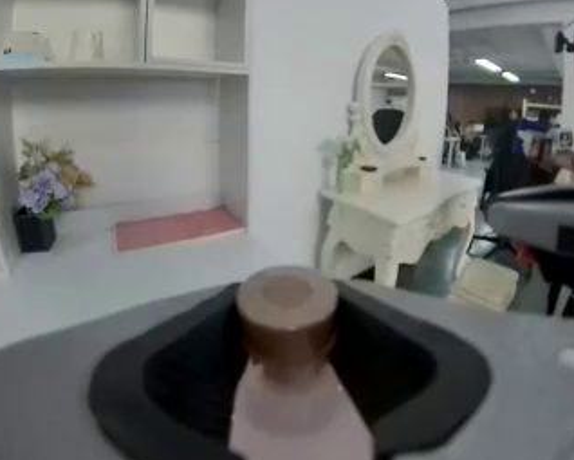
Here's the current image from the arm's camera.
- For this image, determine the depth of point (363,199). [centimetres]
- Approx. 117.0 cm.
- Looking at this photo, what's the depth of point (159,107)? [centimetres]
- Approx. 75.7 cm.
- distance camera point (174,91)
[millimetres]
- Approx. 759 mm.
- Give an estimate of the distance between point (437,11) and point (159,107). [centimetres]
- Approx. 206.0 cm.
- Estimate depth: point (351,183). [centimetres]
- Approx. 122.1 cm.
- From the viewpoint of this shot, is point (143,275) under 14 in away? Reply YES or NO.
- NO.
